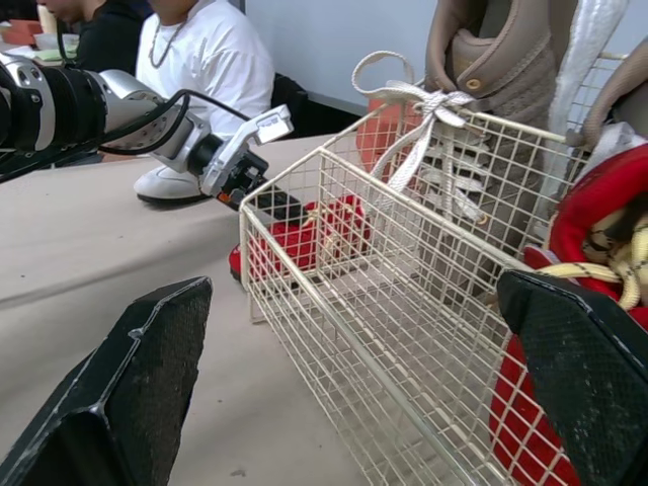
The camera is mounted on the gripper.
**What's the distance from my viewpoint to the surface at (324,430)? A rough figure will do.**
25 centimeters

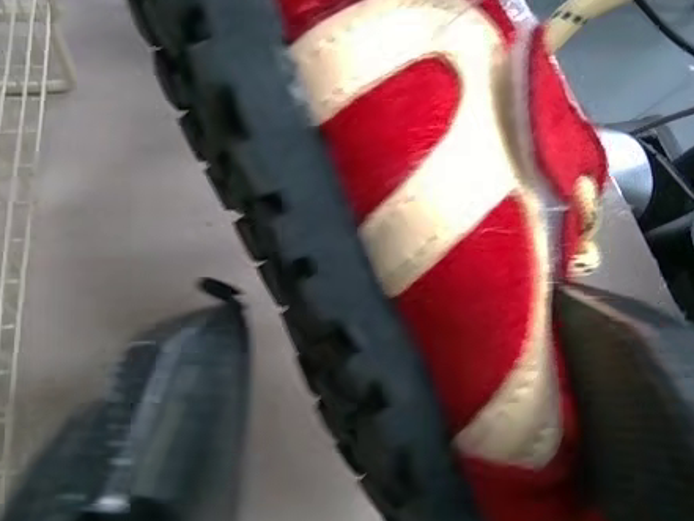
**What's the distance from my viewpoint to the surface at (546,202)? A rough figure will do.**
9 centimeters

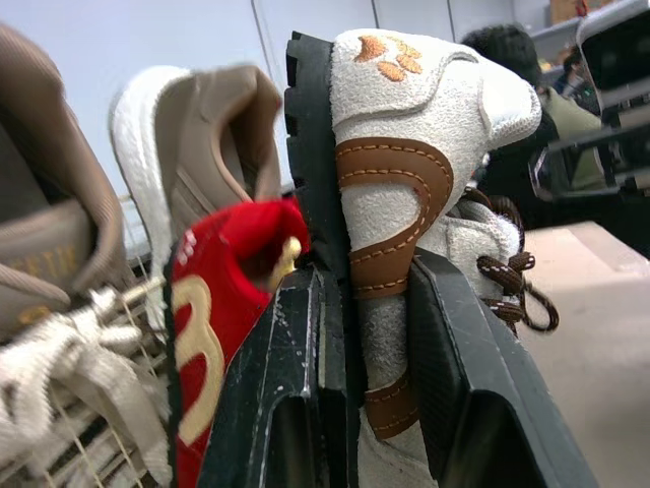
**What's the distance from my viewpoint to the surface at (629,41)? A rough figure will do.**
22 centimeters

